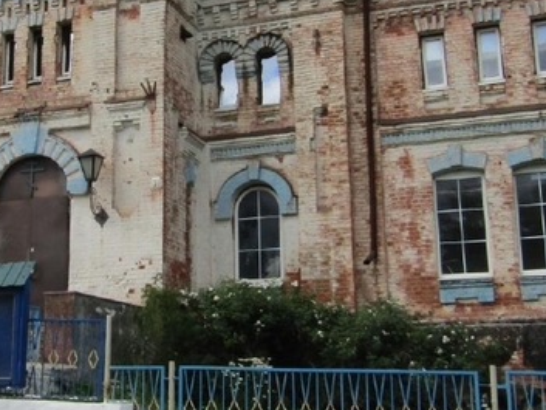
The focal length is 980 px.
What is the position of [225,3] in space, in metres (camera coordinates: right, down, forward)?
(-0.93, -3.93, 18.93)

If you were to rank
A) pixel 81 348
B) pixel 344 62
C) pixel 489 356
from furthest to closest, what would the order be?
pixel 344 62
pixel 489 356
pixel 81 348

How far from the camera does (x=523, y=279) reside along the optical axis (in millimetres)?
16781

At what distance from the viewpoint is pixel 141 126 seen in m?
17.1

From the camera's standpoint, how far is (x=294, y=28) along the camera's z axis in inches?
729

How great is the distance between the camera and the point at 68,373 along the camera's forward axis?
10.9 metres

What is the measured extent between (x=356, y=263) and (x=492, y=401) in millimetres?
8068

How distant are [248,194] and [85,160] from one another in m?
3.25

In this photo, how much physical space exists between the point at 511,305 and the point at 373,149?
3610 mm

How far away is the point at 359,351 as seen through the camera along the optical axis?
14337 mm

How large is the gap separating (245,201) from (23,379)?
8257 mm

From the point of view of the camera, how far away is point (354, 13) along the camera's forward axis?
61.1 ft

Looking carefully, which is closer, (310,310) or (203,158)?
(310,310)

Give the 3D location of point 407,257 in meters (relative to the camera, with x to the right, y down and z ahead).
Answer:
(2.34, 0.91, 17.48)

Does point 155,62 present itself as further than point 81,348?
Yes

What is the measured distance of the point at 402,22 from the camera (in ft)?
60.4

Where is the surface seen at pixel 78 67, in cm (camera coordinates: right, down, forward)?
(-362, -256, 1783)

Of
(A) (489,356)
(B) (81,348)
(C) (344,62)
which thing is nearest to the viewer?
(B) (81,348)

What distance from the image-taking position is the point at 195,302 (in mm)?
15618

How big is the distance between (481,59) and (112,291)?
7859 millimetres

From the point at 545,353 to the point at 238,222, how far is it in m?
5.75

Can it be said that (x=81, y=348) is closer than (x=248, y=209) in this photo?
Yes

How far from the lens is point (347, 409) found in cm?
1036
